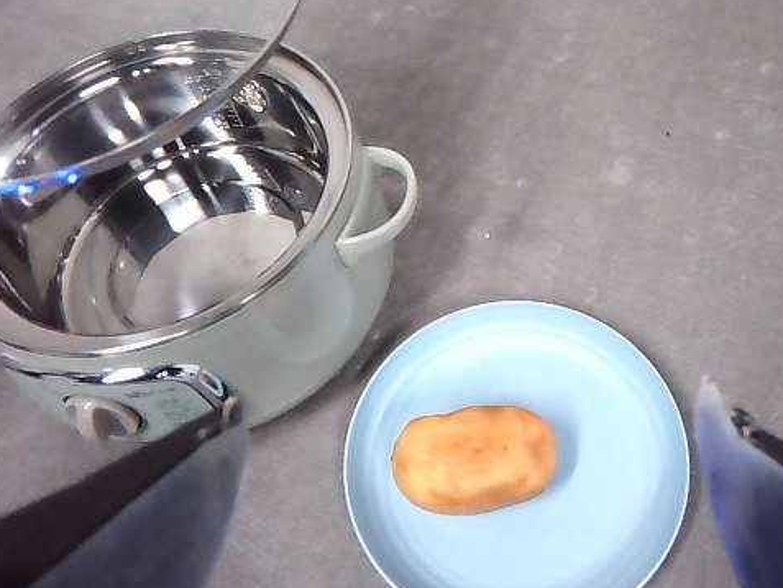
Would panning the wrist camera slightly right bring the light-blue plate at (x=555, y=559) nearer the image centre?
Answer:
yes
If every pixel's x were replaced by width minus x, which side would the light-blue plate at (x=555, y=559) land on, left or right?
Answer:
left
